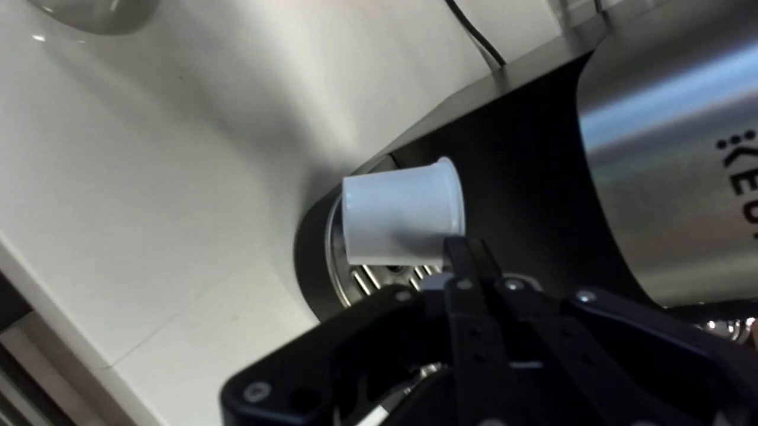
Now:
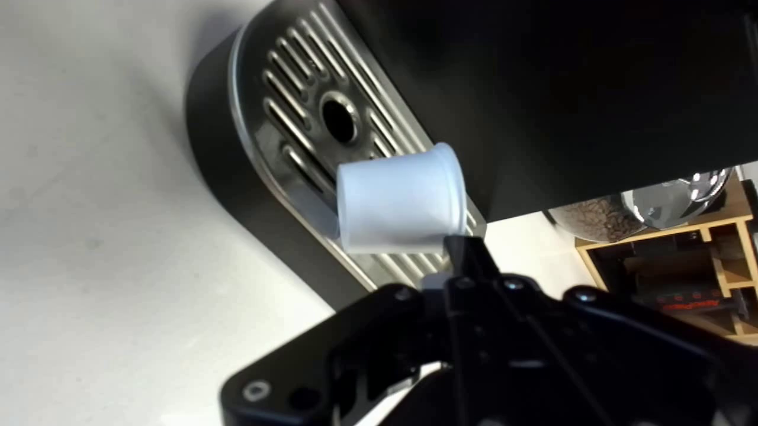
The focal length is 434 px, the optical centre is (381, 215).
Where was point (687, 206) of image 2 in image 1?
hidden
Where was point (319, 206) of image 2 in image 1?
hidden
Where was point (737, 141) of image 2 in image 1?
[690, 307]
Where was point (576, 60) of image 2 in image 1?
[563, 233]
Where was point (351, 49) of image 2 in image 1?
hidden
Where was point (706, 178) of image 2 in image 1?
[728, 331]
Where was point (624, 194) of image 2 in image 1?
hidden
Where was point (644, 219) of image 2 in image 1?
hidden
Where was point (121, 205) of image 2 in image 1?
[252, 296]
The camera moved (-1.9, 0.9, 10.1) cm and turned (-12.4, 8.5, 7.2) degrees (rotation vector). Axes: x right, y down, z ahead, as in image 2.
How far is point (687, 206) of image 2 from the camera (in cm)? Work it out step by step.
In image 1: hidden, so can't triangulate
Estimated depth ≈ 47.2 cm
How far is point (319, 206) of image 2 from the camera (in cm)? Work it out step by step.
In image 1: hidden, so can't triangulate
Estimated depth ≈ 19.2 cm
